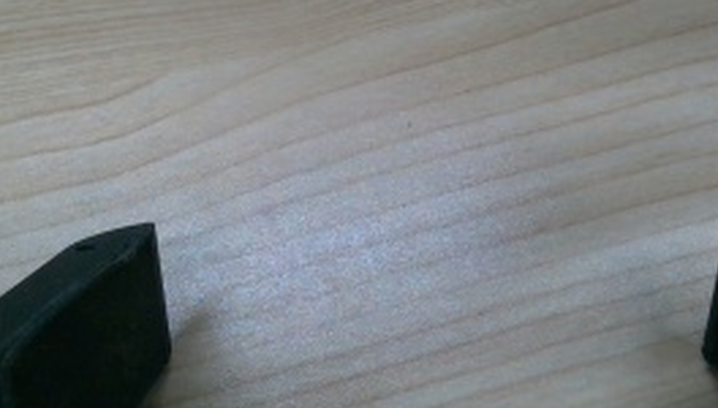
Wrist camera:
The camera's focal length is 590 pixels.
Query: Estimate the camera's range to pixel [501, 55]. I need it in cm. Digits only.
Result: 15.8
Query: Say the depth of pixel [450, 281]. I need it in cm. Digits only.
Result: 13.0
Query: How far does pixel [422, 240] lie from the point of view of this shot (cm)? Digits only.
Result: 13.4
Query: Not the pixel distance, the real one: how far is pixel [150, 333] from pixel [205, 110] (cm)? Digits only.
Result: 7.0
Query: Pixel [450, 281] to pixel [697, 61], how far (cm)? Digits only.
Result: 9.7
